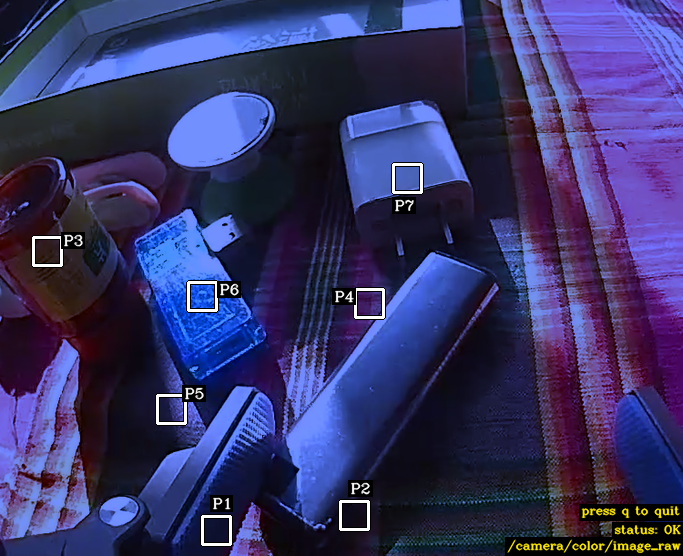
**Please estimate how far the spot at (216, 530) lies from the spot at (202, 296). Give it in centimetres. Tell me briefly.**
Just about 7.1 cm.

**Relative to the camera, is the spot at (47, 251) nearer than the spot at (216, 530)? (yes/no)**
No.

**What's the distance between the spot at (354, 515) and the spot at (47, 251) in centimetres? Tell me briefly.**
Close to 9.2 cm.

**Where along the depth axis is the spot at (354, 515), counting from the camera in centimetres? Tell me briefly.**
About 11.5 cm.

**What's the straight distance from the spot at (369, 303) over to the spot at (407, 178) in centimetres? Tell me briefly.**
Close to 3.5 cm.

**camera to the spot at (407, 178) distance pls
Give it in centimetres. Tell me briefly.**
Estimated at 14.9 cm.

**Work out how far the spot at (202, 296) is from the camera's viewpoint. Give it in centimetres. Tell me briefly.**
Close to 14.6 cm.

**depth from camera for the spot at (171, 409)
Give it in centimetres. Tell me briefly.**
That's 14.1 cm.

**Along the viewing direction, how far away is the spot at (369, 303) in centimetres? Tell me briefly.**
Approximately 15.0 cm.

